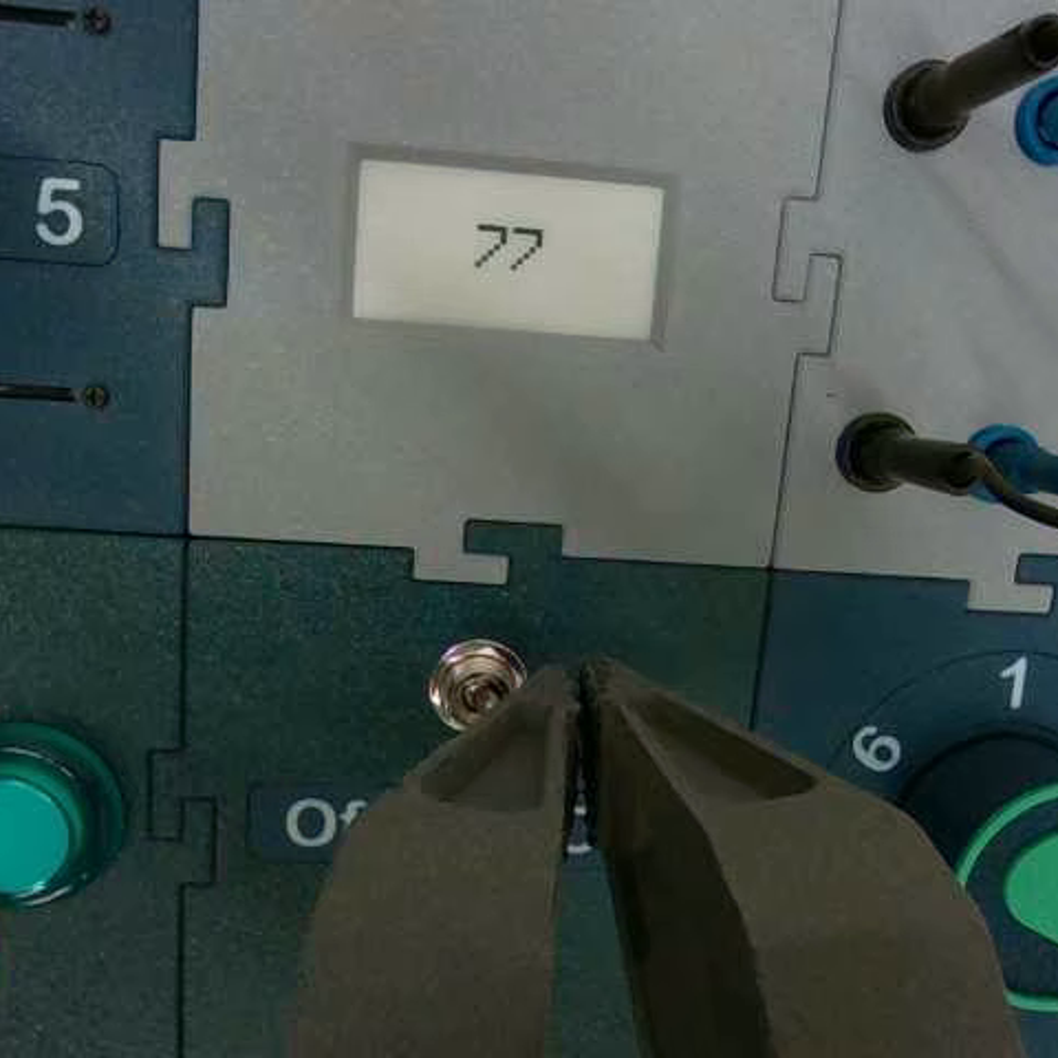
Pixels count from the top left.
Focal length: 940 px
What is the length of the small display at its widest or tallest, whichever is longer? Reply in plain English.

The real-world length of the small display comes to approximately 0.048 m.

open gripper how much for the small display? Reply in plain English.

A grasp on the small display requires a jaw opening of about 0.024 m.

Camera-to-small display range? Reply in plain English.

Relative to the camera, the small display sits at a depth of 0.151 m.

